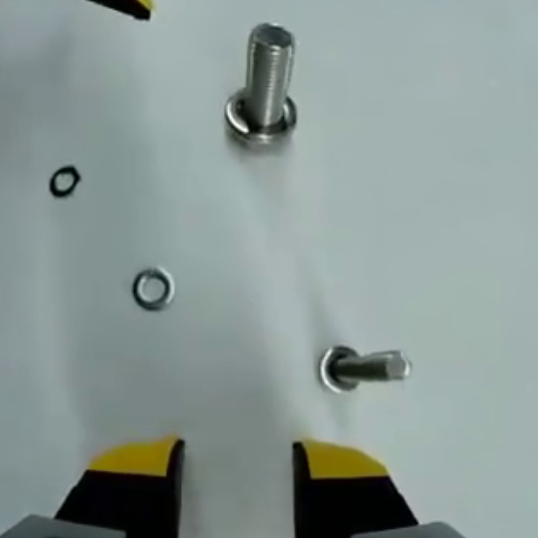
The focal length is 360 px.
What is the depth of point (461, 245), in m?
0.167
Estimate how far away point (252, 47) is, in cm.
12.2
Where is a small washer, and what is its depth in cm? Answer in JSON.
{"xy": [149, 278], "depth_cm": 16.3}
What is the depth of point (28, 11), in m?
0.226
